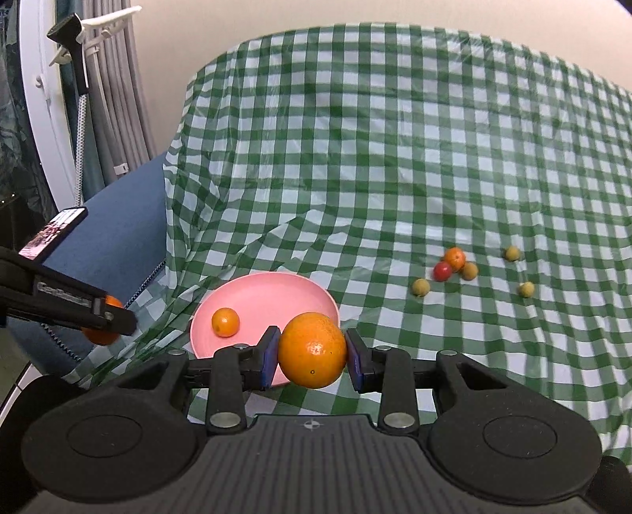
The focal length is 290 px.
depth of pixel (447, 75)
[A] 27 centimeters
[B] 14 centimeters
[C] 100 centimeters
[D] 52 centimeters
D
Is the camera closer to pixel (333, 202) than to pixel (108, 244)?
[A] No
[B] Yes
A
Estimate the camera's range to pixel (298, 17).
[A] 42 centimeters
[B] 91 centimeters
[C] 62 centimeters
[D] 28 centimeters
C
For this photo, is pixel (283, 167) or pixel (66, 333) closer to the camera?
[A] pixel (283, 167)
[B] pixel (66, 333)
B
Need depth of pixel (189, 141) from the camera.
[A] 58 centimeters
[B] 106 centimeters
[C] 32 centimeters
A
How far off is pixel (447, 75) from pixel (298, 17)?
[A] 5 centimeters
[B] 21 centimeters
[C] 10 centimeters
[D] 45 centimeters
D
